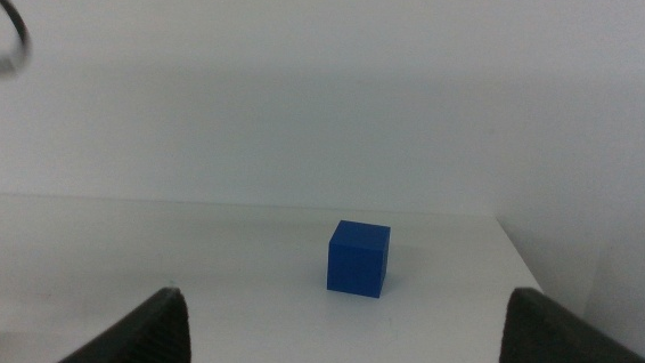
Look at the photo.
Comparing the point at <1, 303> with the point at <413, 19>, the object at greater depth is the point at <413, 19>.
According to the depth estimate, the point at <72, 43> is 59.5 centimeters from the camera.
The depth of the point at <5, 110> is 62.7 centimeters.
